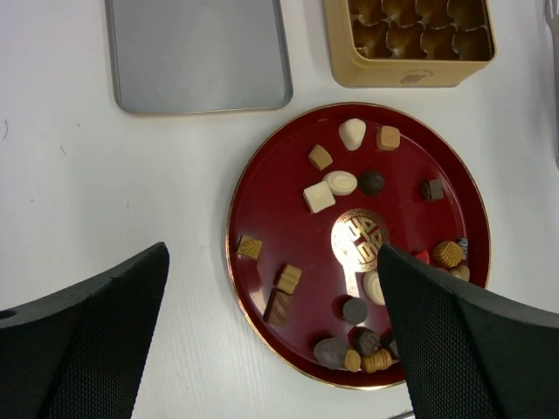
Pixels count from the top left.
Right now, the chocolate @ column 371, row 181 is 25.9 cm from the gripper tips.
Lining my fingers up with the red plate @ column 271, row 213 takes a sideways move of 0.5 cm left.
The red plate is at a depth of 36.3 cm.
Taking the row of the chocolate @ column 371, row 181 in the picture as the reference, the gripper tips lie below it.
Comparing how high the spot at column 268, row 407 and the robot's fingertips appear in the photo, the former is lower.
